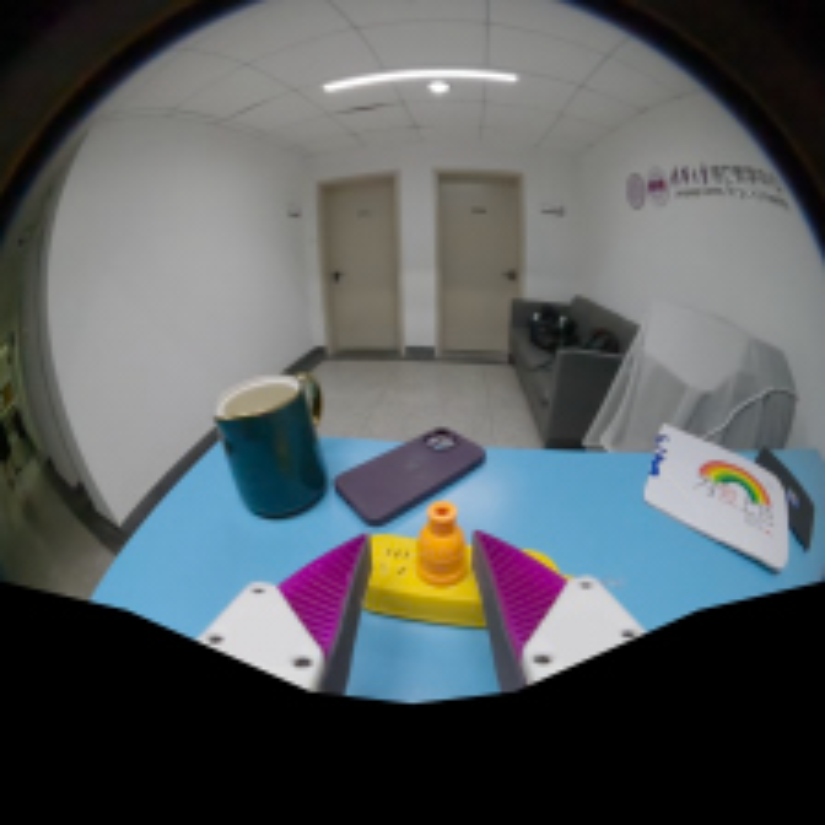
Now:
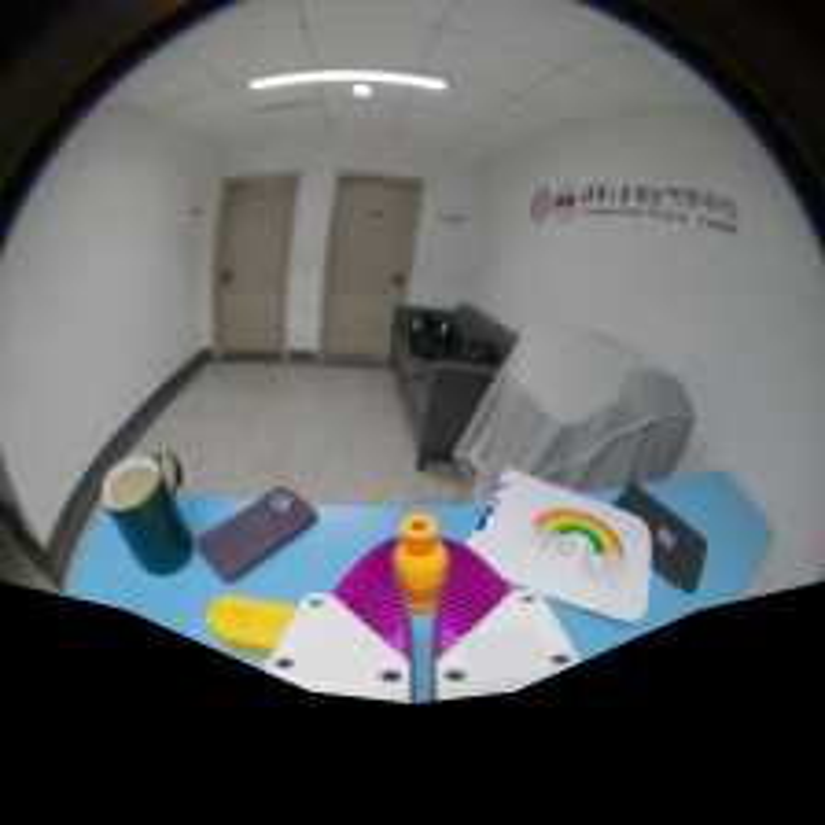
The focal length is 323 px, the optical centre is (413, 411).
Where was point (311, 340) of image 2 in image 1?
[429, 336]
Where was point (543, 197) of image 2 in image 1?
[635, 182]
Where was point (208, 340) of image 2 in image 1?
[321, 338]
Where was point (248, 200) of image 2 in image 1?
[348, 202]
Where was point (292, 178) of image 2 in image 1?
[389, 179]
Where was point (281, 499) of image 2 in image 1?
[443, 439]
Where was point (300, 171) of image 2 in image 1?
[395, 171]
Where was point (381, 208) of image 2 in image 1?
[484, 203]
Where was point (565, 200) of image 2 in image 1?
[656, 185]
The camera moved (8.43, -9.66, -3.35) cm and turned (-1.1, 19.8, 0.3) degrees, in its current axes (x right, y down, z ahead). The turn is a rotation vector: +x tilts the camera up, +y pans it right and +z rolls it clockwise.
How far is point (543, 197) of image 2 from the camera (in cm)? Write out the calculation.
Same point in image 1: (635, 182)
Lens distortion: too large to triangulate
Depth by eye ≈ 184.9 cm
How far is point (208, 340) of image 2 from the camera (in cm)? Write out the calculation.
Same point in image 1: (321, 338)
Lens distortion: too large to triangulate
Depth by eye ≈ 295.2 cm
